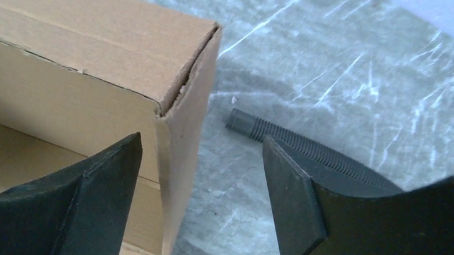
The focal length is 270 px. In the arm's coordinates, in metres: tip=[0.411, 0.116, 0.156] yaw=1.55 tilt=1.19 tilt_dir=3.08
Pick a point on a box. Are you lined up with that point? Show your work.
Box: pixel (80, 65)
Where the gripper would land if lowered vertically: (196, 167)
Error right in the image ≈ -0.054 m
Error up in the image ≈ 0.024 m
Image right, in the arm's axes = (cos(yaw), sin(yaw)) = (cos(1.55), sin(1.55)) = (0.021, 1.000)
Image up, in the arm's axes = (-sin(yaw), cos(yaw)) = (-1.000, 0.021)
Move = error right * image right + error up * image up = -0.054 * (0.021, 1.000) + 0.024 * (-1.000, 0.021) = (-0.025, -0.053) m
New position = tip + move = (0.411, 0.116) + (-0.025, -0.053) = (0.386, 0.063) m
Distance to move = sqrt((-0.025)^2 + (-0.053)^2) = 0.059 m
Lined up (within 0.02 m)? 0.059 >= 0.02, so no
